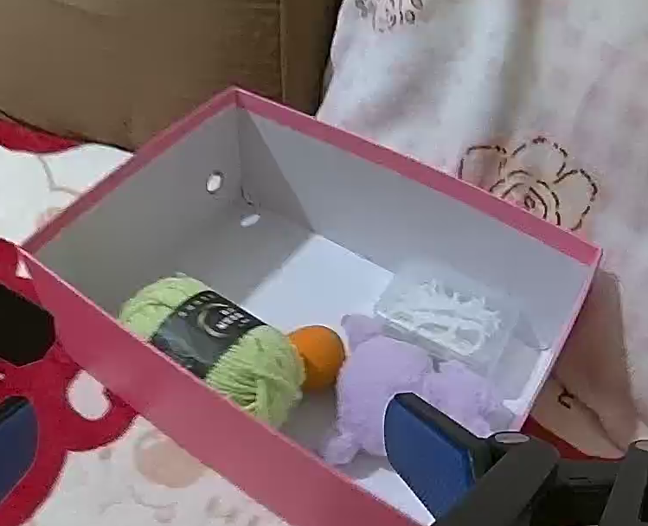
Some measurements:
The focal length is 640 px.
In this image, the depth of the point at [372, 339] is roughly 0.413 m.
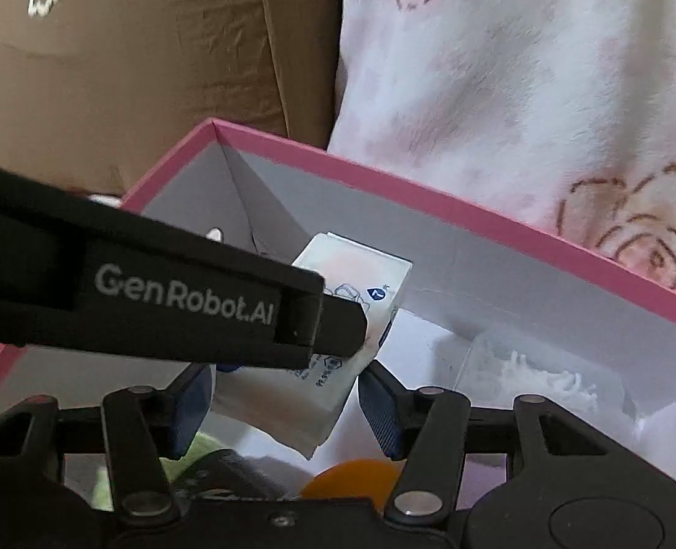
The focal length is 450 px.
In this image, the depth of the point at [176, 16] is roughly 0.231 m.
